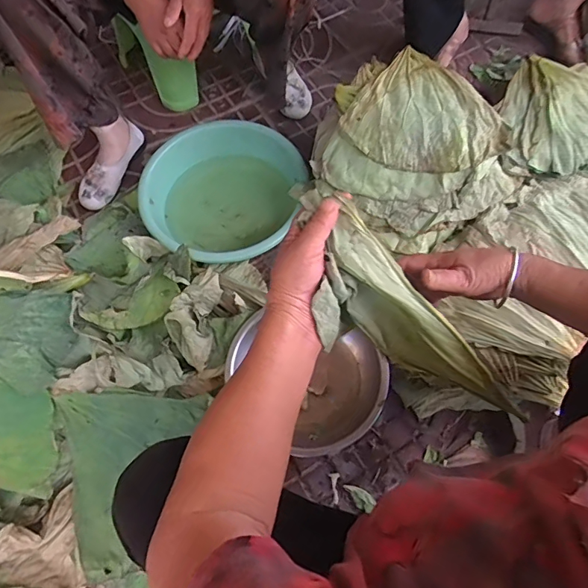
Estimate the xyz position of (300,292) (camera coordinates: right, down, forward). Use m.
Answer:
(0.006, -0.002, 0.399)

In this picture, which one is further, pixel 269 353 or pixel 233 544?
pixel 269 353

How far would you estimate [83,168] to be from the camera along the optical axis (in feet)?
3.55

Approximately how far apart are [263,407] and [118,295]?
1.843 ft

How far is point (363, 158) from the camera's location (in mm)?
800

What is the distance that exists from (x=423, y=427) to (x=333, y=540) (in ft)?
1.49

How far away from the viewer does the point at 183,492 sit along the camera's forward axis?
12.33 inches

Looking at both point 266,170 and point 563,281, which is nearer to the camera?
point 563,281

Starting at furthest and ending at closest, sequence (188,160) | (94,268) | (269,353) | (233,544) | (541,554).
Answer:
(188,160)
(94,268)
(269,353)
(233,544)
(541,554)

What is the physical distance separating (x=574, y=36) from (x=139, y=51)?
1.06m

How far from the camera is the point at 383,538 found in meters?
0.30

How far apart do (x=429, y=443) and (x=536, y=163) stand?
617mm

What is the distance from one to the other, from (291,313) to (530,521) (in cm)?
22.6

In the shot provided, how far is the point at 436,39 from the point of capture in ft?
3.60

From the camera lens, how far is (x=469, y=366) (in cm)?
44.1

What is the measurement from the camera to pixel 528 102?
98.1cm

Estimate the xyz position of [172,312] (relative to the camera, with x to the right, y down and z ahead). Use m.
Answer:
(-0.217, 0.033, 0.807)

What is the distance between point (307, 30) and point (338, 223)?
1037mm

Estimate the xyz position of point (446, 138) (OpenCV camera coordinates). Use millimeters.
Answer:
(259, -264, 765)

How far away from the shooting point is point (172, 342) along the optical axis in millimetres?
832

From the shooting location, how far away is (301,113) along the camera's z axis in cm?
109.8

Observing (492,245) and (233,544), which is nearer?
(233,544)

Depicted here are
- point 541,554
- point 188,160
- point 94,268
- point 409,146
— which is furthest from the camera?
point 188,160
